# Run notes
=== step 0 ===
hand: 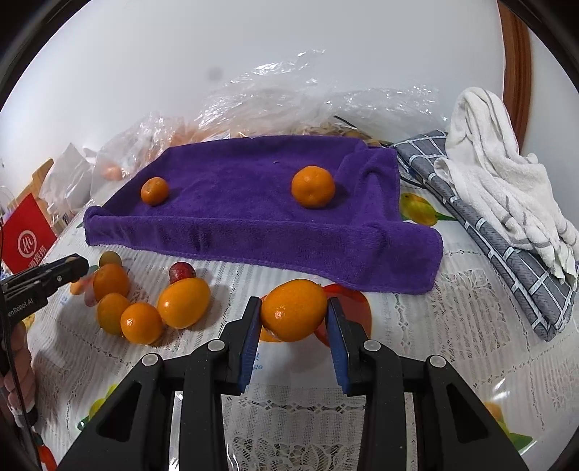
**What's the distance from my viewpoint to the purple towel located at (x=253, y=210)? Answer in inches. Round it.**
9

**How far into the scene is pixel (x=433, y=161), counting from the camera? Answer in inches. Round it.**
10

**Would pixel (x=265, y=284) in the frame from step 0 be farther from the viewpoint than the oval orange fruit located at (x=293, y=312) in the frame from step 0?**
yes

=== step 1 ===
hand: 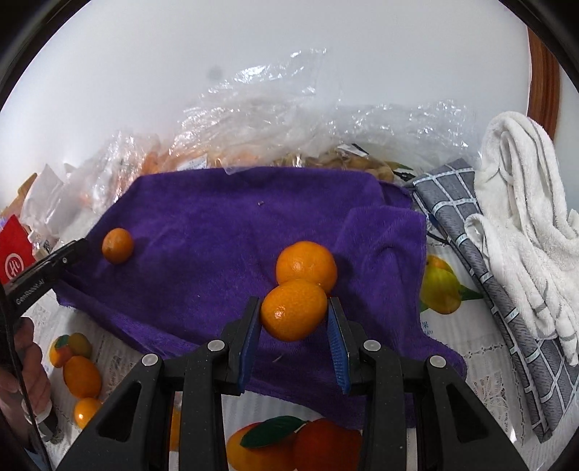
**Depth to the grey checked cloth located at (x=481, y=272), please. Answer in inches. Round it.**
6

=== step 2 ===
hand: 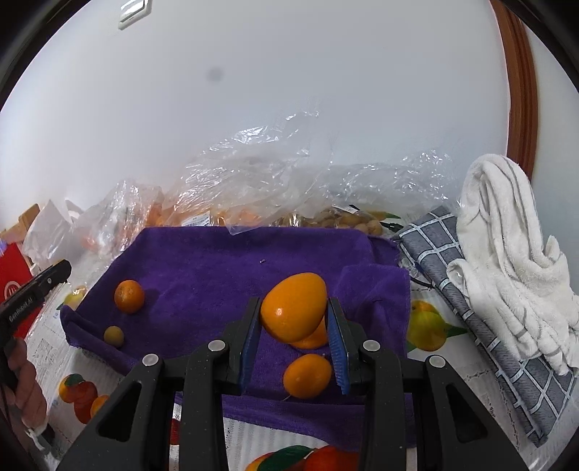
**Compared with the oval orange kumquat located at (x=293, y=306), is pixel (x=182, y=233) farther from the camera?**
yes

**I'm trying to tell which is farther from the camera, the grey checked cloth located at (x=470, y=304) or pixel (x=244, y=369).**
grey checked cloth located at (x=470, y=304)

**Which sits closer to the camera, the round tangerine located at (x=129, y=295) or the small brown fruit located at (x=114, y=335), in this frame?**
small brown fruit

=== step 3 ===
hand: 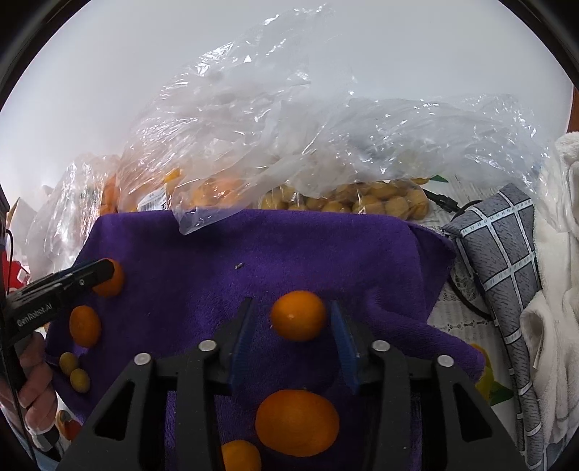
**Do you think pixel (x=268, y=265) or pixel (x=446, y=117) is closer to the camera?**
pixel (x=446, y=117)

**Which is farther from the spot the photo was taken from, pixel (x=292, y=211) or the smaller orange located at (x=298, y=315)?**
pixel (x=292, y=211)

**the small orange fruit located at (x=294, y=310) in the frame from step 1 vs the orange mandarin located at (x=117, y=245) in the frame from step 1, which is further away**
orange mandarin

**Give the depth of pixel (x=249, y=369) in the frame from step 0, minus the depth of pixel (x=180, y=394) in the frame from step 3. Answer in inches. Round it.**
1

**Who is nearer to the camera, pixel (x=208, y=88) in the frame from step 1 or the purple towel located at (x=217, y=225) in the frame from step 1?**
purple towel located at (x=217, y=225) in the frame from step 1

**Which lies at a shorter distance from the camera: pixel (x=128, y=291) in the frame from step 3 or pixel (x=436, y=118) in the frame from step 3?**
pixel (x=436, y=118) in the frame from step 3

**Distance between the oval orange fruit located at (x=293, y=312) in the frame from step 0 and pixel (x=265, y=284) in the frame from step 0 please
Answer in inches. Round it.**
3

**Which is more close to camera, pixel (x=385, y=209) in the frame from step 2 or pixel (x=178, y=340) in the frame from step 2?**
pixel (x=178, y=340) in the frame from step 2

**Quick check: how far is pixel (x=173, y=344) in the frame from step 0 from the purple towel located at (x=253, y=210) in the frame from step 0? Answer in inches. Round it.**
6

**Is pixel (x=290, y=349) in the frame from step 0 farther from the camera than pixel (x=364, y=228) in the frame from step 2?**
no

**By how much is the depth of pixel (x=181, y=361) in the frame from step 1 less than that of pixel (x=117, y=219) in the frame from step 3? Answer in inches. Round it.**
5

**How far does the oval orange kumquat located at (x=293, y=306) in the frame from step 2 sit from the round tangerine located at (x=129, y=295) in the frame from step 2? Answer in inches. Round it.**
8

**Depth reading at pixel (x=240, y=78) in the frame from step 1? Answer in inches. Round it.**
9

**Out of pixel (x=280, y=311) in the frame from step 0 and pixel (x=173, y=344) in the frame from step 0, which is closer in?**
pixel (x=280, y=311) in the frame from step 0

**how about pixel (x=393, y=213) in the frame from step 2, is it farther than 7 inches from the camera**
yes

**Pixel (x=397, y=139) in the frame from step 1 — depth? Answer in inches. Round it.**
8

